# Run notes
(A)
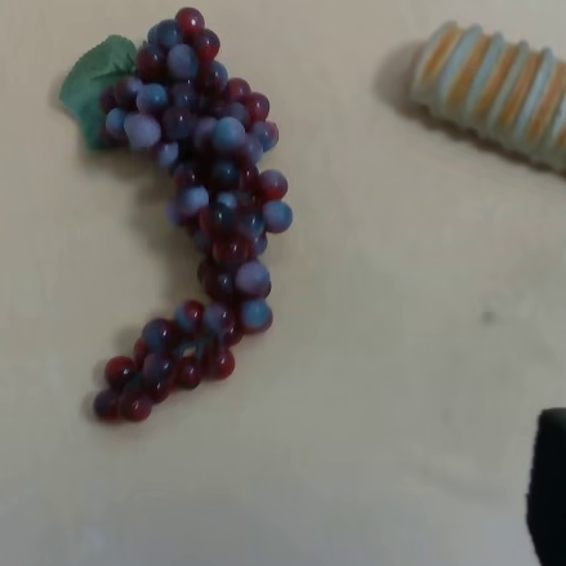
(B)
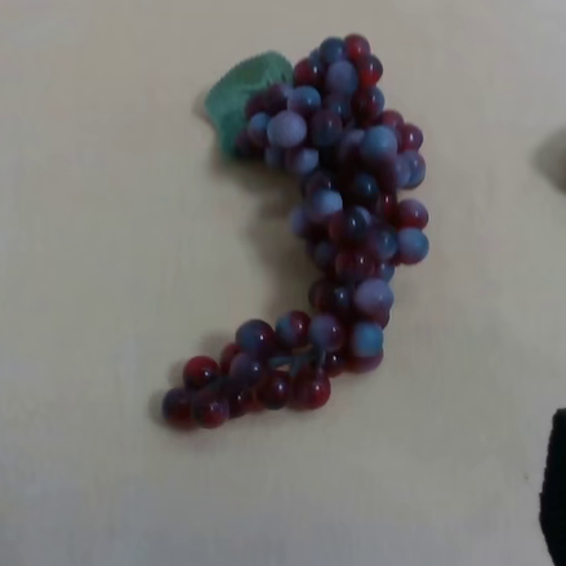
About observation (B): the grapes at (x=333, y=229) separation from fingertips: 10.6 inches
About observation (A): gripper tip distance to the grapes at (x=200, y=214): 12.1 inches
